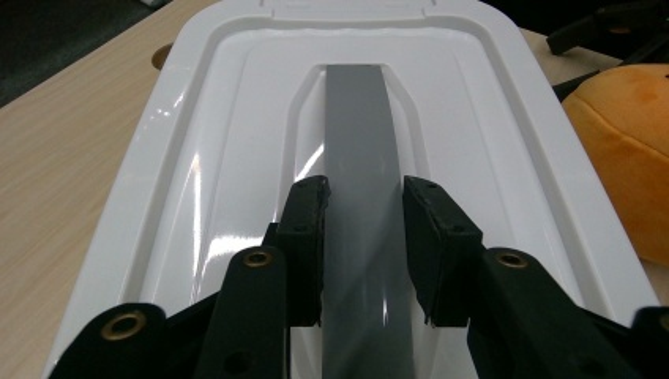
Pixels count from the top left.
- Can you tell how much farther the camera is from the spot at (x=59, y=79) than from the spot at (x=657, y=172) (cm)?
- Approximately 17 centimeters.
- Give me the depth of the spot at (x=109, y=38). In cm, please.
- Approximately 145 centimeters.
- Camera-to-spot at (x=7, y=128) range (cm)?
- Approximately 32 centimeters.
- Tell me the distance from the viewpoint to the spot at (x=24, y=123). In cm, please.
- Approximately 32 centimeters.
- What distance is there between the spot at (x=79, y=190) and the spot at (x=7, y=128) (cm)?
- Approximately 12 centimeters.
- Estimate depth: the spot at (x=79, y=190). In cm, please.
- Approximately 28 centimeters.
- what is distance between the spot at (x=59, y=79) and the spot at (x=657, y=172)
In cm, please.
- Approximately 50 centimeters.
